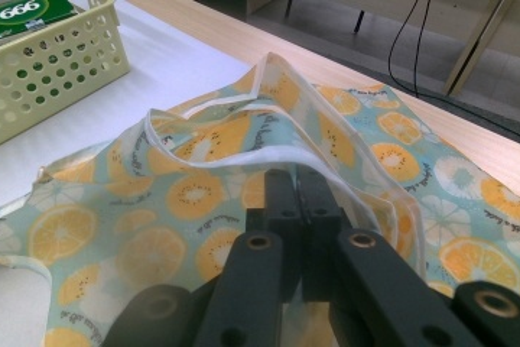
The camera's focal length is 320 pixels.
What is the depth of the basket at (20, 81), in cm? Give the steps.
True size ≈ 7.5 cm
Edge pixels: (12, 42), (51, 113)
Size in the image = sqrt((51 - 12)^2 + (113 - 42)^2) = 81 px
Distance from the camera = focal length * true size / size in the image = 320 * 7.5 / 81 = 29.6 cm
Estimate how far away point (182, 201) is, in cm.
21.1
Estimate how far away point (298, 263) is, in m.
0.081
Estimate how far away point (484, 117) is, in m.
1.279
